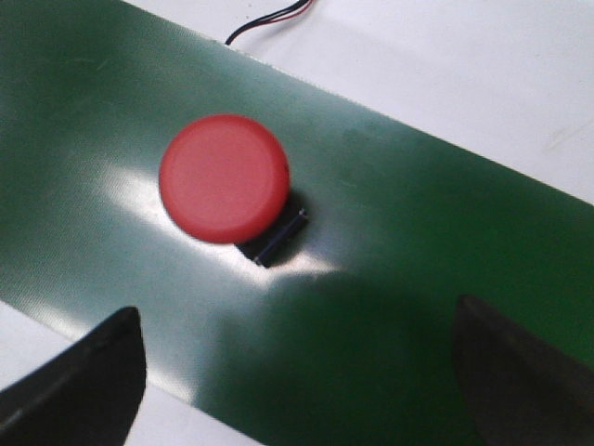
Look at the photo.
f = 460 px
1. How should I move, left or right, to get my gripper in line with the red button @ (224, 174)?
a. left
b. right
a. left
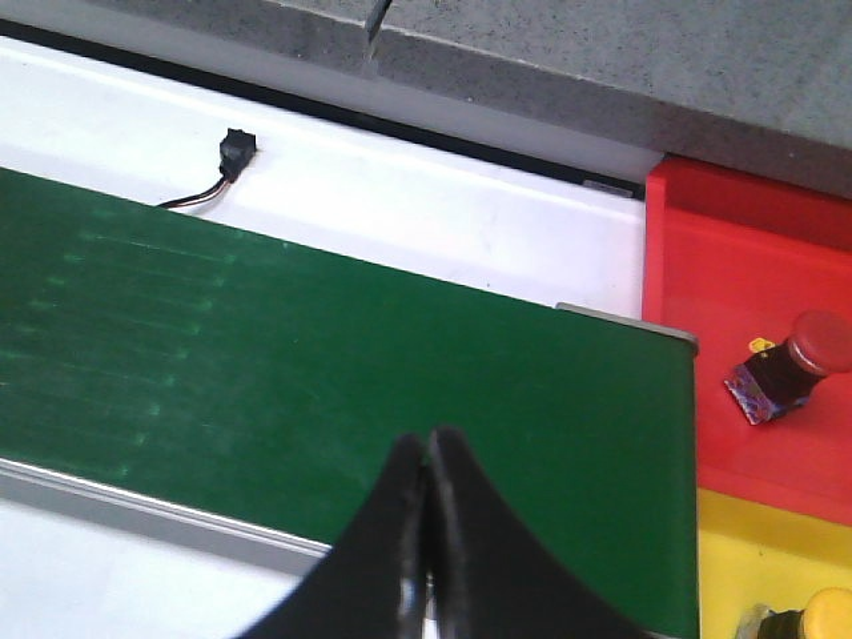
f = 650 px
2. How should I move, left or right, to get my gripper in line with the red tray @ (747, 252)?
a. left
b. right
b. right
